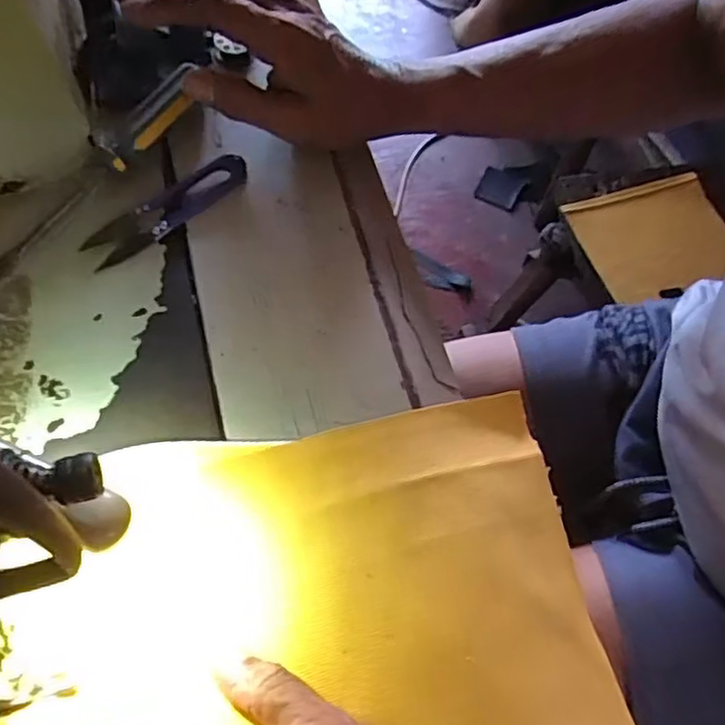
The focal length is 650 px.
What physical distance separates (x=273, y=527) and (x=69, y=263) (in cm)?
18.4

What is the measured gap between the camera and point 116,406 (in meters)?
0.31

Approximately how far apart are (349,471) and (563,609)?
114 millimetres

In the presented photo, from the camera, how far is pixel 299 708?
0.776 ft

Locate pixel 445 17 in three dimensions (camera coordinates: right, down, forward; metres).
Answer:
(0.219, -0.905, 1.693)

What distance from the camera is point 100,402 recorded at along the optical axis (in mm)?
311

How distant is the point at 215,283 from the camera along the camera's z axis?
345mm

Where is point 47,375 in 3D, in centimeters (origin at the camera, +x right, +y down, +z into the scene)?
(-15.4, 0.7, 31.6)

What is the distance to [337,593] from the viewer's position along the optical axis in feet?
0.90

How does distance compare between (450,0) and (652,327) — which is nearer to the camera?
(652,327)

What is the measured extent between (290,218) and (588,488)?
32.9 cm

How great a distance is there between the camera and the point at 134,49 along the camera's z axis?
0.41m

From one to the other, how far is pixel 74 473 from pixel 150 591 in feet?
0.38

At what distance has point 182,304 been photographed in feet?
1.12

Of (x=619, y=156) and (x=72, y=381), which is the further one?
(x=619, y=156)

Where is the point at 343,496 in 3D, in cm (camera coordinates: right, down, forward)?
(-0.9, 6.0, 29.0)

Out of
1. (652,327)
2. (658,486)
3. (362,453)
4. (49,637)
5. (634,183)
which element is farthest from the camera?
(634,183)

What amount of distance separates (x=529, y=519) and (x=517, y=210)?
1202mm

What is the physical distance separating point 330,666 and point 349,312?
0.558 ft

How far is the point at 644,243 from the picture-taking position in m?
0.74

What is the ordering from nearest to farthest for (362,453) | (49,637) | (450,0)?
(49,637)
(362,453)
(450,0)

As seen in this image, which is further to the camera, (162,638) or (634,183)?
(634,183)

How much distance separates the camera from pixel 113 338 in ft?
1.07
